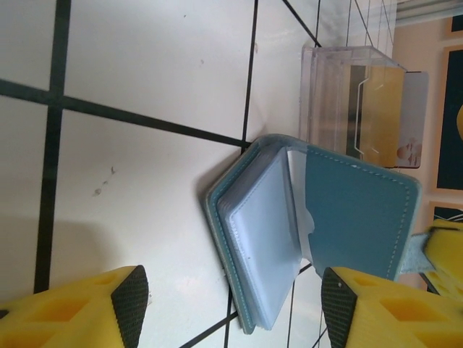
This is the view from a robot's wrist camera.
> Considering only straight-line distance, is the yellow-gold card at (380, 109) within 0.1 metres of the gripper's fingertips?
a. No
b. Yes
a
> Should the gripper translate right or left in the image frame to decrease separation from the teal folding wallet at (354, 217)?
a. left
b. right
b
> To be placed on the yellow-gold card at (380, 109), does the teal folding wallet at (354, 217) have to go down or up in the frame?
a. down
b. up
b
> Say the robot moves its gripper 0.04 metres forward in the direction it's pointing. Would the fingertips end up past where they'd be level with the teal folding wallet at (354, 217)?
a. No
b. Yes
a
